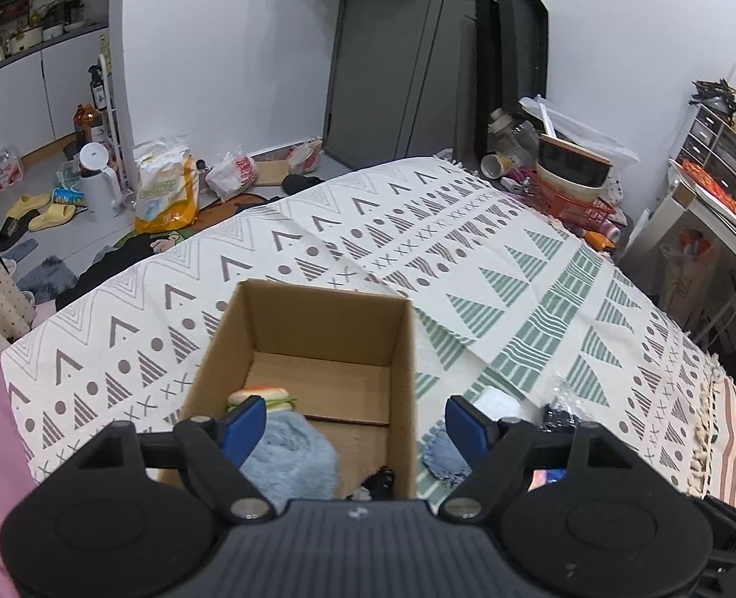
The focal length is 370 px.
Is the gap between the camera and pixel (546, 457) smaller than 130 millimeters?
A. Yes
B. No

A.

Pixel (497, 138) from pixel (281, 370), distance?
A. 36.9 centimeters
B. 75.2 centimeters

B.

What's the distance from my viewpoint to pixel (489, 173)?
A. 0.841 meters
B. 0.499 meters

A.

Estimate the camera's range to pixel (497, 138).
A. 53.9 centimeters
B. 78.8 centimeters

B.

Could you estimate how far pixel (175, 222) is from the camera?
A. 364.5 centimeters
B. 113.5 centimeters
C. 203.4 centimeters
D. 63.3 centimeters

B.

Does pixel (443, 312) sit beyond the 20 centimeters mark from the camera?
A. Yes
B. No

A.

